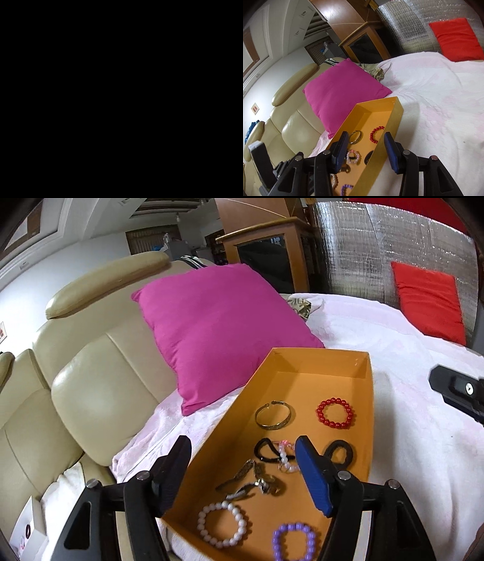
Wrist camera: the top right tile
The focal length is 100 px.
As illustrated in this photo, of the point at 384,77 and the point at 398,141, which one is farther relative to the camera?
the point at 384,77

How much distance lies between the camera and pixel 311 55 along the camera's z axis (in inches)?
146.23

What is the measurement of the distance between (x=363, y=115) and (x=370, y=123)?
0.270 ft

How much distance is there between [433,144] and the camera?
0.17 meters

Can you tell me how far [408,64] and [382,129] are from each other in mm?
401

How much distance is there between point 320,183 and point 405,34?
1.05 meters

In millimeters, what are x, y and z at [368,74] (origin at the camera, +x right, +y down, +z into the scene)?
(26, -135, 542)

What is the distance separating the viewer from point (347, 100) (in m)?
0.44

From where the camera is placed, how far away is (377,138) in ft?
0.93

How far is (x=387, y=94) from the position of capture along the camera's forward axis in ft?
1.59

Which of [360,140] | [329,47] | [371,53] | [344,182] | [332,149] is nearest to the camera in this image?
[332,149]

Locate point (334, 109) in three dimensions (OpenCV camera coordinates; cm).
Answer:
(-13.1, 5.1, 42.8)

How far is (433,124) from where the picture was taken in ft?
0.68

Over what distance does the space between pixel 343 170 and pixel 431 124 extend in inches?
11.70

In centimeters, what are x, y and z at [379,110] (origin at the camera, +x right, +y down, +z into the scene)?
(6.5, 5.1, 38.5)

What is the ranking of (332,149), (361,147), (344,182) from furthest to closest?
(361,147) > (344,182) > (332,149)

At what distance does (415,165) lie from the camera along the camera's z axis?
57mm

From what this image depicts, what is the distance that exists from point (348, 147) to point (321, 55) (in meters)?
4.76

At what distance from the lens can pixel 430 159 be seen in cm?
6.1

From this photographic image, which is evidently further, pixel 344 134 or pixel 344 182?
pixel 344 182

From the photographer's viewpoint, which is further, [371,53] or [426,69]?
[371,53]

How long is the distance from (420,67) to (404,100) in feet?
0.77

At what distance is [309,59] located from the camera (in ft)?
12.06
